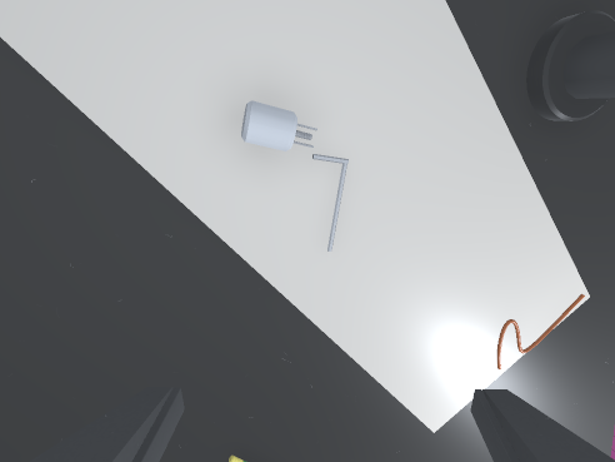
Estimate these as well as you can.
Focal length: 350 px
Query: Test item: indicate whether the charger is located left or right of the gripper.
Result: Left
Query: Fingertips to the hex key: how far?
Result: 23.2 cm
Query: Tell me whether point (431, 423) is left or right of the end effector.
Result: Right
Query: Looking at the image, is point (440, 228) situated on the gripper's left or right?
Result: Right
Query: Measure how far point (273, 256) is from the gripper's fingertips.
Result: 23.1 cm
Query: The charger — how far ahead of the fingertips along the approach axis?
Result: 18.4 cm
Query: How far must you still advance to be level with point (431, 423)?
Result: 26.3 cm
